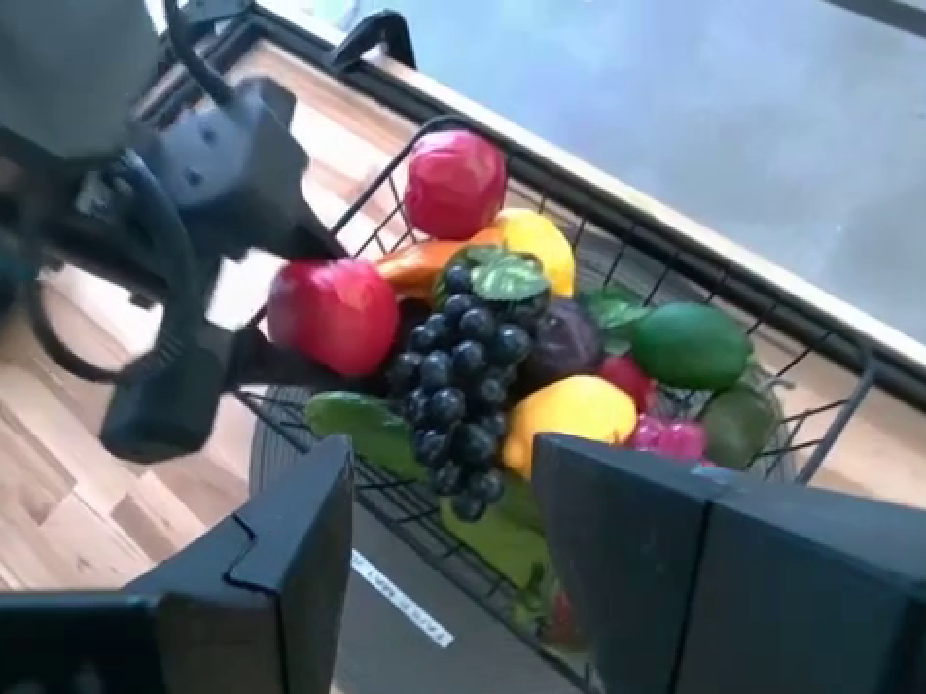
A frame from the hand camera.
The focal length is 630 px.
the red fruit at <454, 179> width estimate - 5.8 centimetres
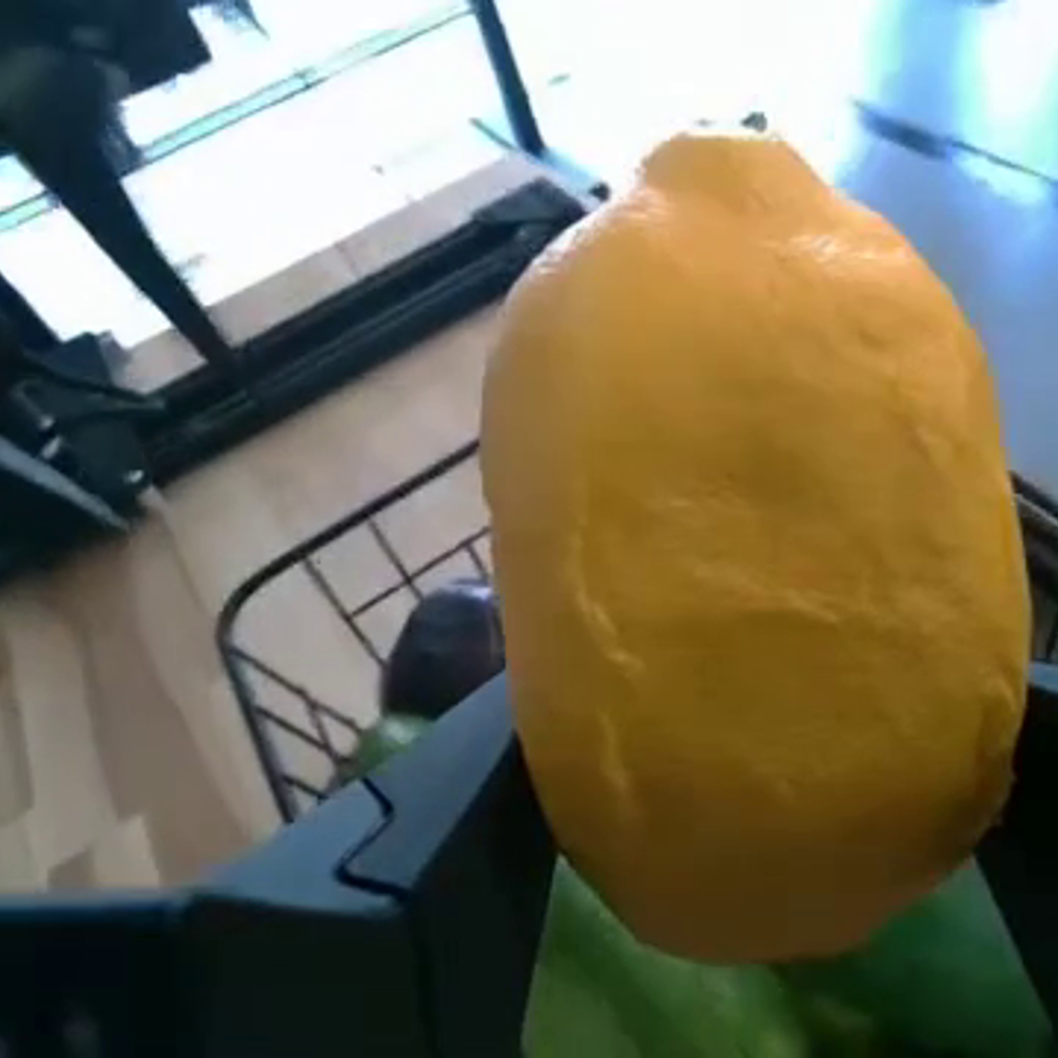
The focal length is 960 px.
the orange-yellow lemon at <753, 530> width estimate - 4.5 centimetres
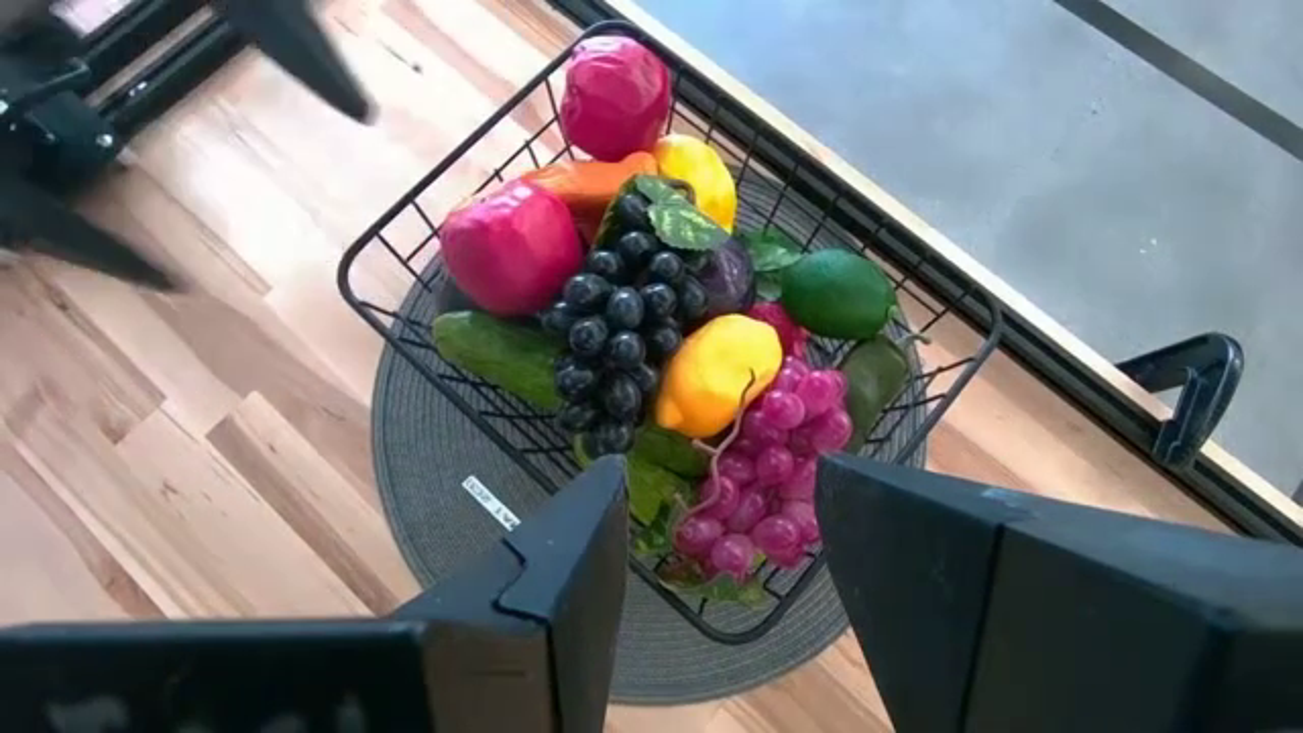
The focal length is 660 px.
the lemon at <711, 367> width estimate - 4.2 centimetres
